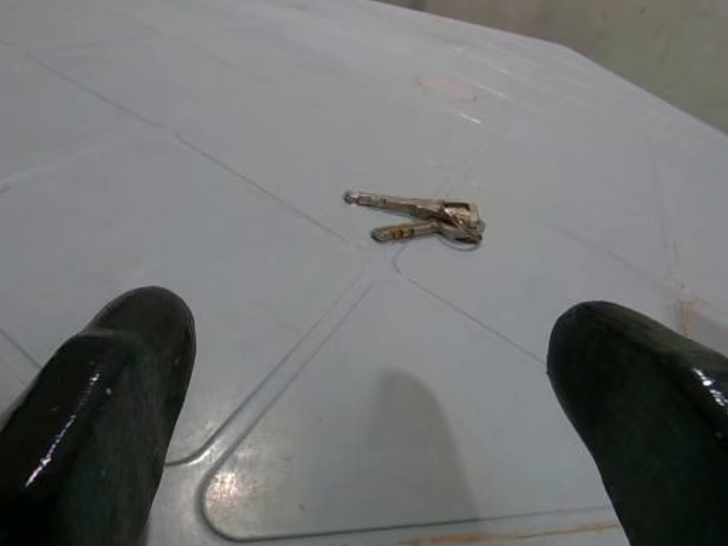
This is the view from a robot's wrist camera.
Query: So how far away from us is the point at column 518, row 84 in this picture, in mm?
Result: 527 mm
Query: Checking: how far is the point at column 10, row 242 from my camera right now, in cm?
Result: 15 cm
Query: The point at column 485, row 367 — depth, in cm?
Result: 17 cm
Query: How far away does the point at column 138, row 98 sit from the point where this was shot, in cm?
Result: 26 cm
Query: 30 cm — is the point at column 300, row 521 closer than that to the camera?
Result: yep
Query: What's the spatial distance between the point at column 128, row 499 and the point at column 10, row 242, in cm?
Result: 11 cm
